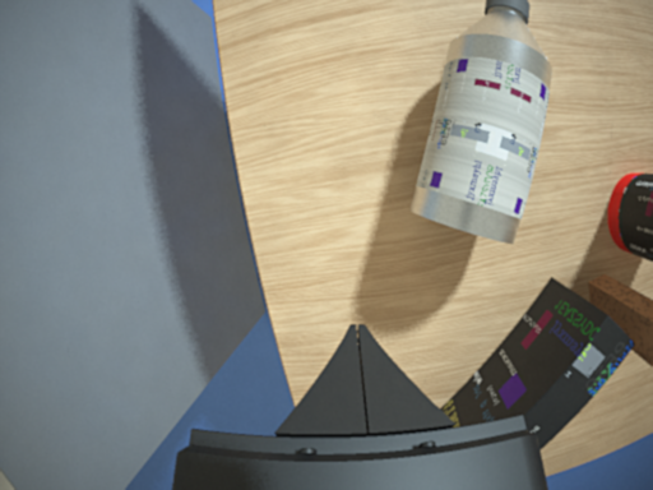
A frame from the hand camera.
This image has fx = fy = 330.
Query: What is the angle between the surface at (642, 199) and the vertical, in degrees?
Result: 0
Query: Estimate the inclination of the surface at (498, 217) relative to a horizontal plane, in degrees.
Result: 15
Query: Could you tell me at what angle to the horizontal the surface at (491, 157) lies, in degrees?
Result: 7
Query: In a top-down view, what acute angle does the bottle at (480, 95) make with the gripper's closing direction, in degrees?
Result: 76
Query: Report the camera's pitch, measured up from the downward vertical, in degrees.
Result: 15
